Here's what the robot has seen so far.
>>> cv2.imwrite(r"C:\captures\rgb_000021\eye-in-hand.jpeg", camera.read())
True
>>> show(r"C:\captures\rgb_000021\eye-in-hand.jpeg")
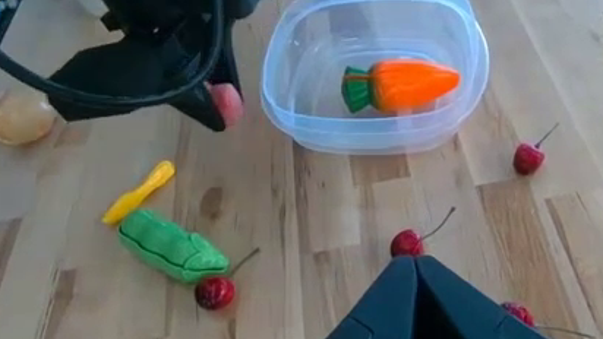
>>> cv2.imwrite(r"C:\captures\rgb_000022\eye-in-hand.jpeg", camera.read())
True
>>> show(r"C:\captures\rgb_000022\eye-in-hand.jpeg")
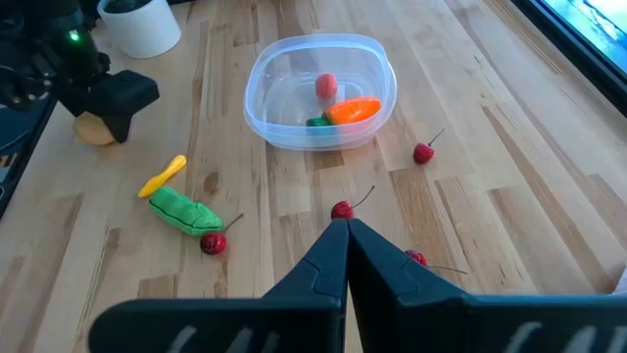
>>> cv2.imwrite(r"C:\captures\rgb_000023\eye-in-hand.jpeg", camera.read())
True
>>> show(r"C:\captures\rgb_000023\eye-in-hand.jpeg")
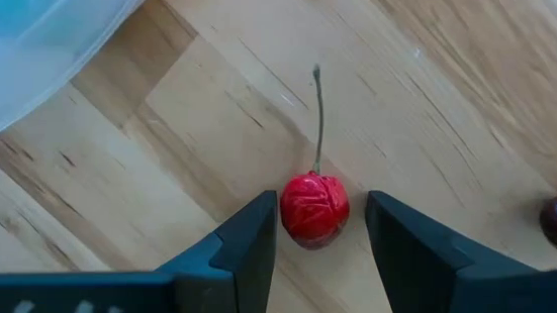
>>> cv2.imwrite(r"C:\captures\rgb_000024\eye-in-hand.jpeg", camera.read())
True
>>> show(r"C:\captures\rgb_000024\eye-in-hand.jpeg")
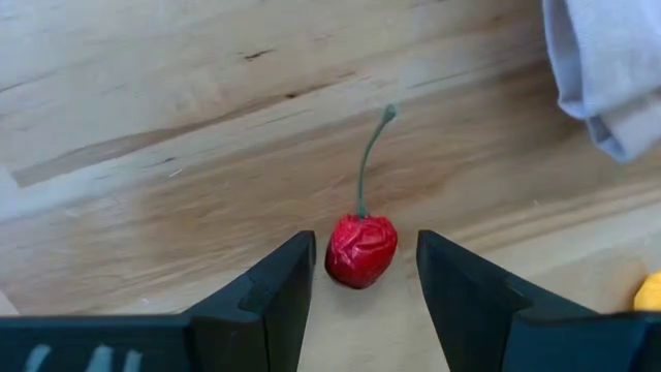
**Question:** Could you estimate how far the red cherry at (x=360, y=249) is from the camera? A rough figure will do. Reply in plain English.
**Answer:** Depth: 10 centimetres.

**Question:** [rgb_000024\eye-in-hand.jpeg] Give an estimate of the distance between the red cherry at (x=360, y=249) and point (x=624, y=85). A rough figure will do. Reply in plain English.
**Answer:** I'd say 8 centimetres.

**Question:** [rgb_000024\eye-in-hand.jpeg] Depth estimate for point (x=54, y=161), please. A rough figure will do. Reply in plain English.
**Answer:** Close to 10 centimetres.

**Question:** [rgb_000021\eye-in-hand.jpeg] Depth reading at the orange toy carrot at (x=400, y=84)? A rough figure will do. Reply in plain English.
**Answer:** Close to 37 centimetres.

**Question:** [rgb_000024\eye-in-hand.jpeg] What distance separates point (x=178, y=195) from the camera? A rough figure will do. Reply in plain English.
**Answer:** About 10 centimetres.

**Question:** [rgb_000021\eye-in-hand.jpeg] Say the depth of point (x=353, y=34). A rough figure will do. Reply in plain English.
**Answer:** 45 centimetres or so.

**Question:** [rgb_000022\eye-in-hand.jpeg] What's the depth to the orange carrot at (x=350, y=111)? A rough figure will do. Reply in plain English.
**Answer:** Somewhere near 36 centimetres.

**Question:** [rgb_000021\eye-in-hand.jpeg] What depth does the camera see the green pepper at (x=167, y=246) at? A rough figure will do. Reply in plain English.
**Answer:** Approximately 33 centimetres.

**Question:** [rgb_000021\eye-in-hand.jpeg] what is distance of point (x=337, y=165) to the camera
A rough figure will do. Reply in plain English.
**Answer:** 38 centimetres from the camera.

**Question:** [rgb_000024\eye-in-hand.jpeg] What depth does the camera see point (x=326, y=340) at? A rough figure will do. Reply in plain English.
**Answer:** It's 12 centimetres away.

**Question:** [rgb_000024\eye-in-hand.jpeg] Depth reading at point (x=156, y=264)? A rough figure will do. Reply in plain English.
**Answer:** Point (x=156, y=264) sits about 11 centimetres away.

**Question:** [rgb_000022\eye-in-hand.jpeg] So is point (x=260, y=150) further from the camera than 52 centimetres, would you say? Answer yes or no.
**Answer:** no

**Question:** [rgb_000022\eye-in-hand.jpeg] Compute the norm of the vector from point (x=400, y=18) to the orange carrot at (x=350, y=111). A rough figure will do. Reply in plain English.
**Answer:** Close to 28 centimetres.

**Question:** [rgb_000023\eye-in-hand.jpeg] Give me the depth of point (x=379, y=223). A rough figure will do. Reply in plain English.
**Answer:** Looks like 9 centimetres.

